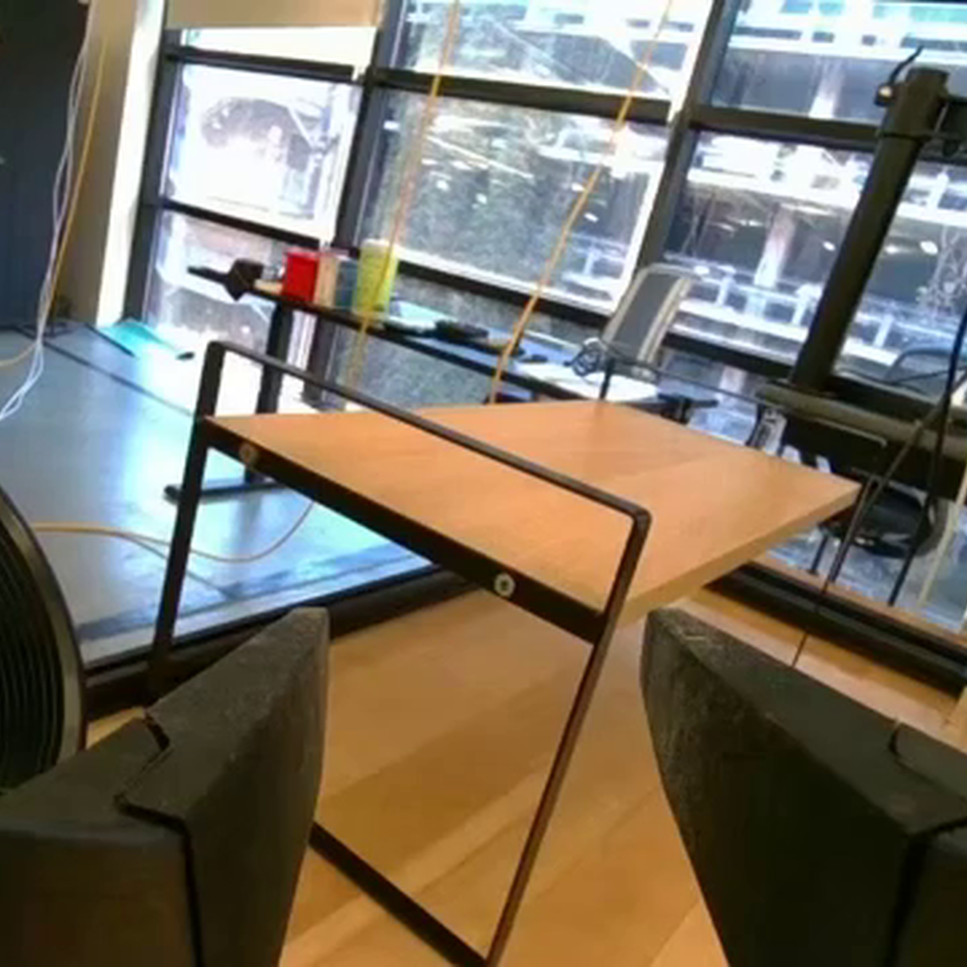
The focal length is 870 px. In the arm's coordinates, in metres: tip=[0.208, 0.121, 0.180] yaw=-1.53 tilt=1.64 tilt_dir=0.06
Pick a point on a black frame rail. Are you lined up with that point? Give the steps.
Black frame rail: at (589, 621)
Where the gripper would land, going straight down: (386, 898)
Offset right in the picture ≈ 0.064 m
Offset up in the picture ≈ 0.140 m
Picture right, in the arm's axes = (cos(yaw), sin(yaw)) = (cos(-1.53), sin(-1.53)) = (0.041, -0.999)
Picture up, in the arm's axes = (-sin(yaw), cos(yaw)) = (0.999, 0.041)
Move = offset right × picture right + offset up × picture up = 0.064 × (0.041, -0.999) + 0.140 × (0.999, 0.041) = (0.142, -0.058) m
Target = tip + move = (0.208, 0.121) + (0.142, -0.058) = (0.350, 0.063) m
Length of the move = √(0.142² + (-0.058)²) = 0.153 m
Lined up (within 0.02 m)? 0.153 ≥ 0.02, so no
